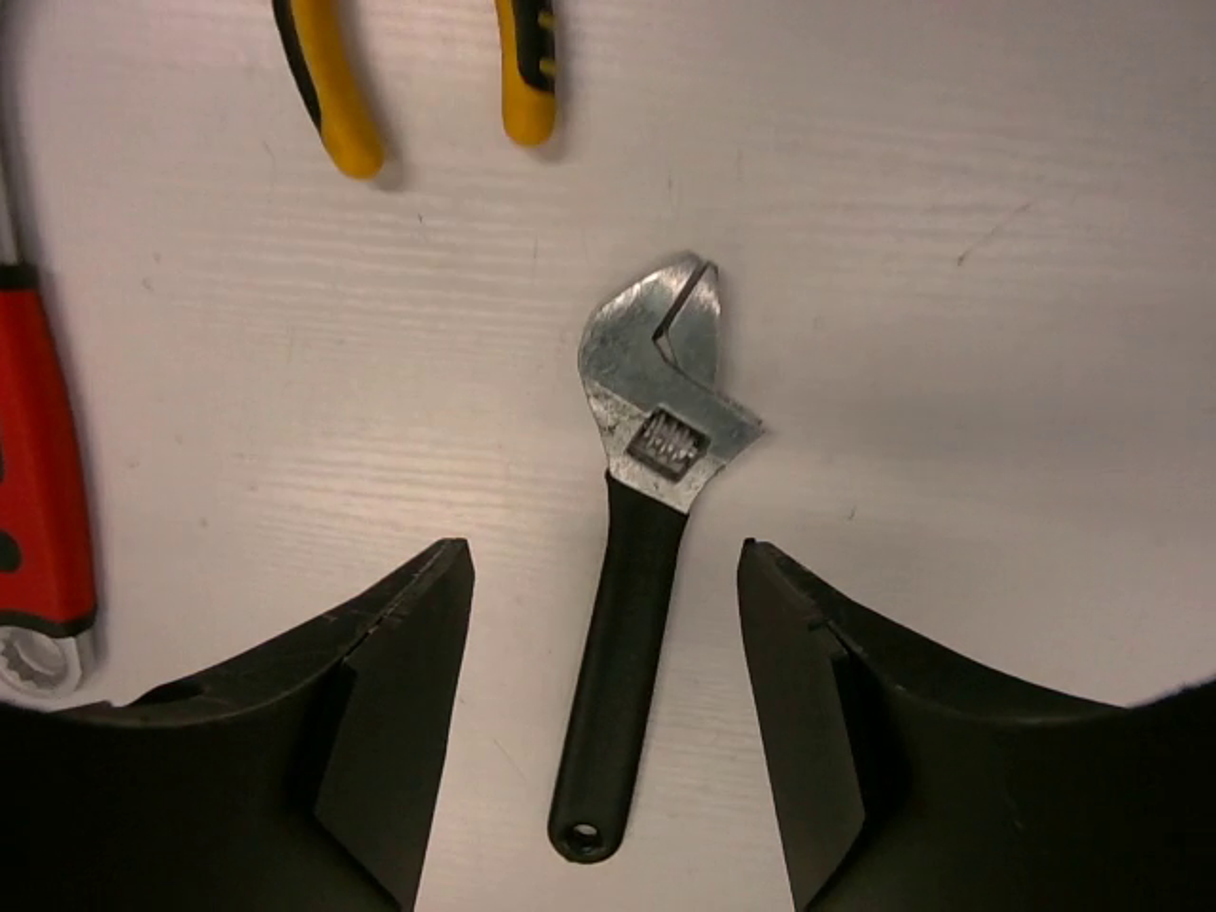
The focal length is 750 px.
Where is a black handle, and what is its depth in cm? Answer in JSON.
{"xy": [601, 755], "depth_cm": 22.1}
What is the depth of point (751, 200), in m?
0.174
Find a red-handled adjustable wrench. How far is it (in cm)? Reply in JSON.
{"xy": [48, 593], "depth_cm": 21.2}
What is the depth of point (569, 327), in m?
0.187
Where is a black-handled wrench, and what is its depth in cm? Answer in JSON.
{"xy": [648, 352], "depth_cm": 18.0}
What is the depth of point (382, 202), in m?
0.181
